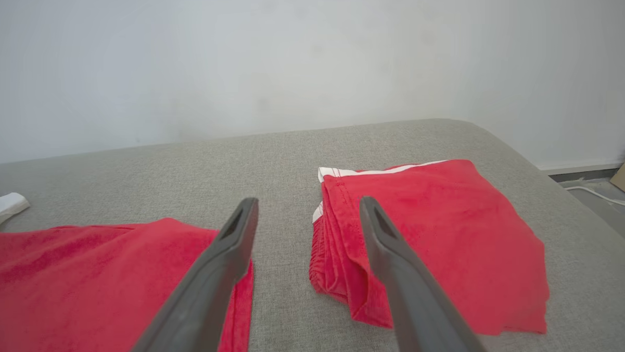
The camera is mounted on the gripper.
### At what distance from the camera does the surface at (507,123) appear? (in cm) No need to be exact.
61

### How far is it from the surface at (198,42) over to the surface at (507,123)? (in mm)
711

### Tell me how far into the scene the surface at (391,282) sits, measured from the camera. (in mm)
76

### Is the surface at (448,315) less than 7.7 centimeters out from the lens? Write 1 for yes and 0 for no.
1

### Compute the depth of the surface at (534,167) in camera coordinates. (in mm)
320

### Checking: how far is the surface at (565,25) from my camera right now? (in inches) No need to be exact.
19

